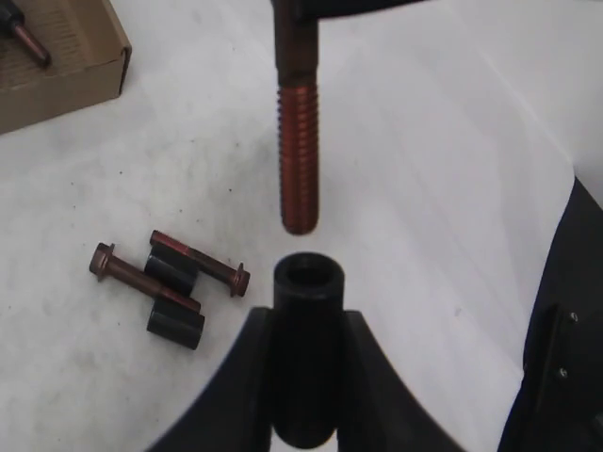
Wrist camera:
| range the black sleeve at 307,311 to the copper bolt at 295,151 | 3.4 centimeters |
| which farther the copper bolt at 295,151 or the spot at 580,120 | the spot at 580,120 |
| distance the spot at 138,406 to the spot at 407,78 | 37.8 centimeters |
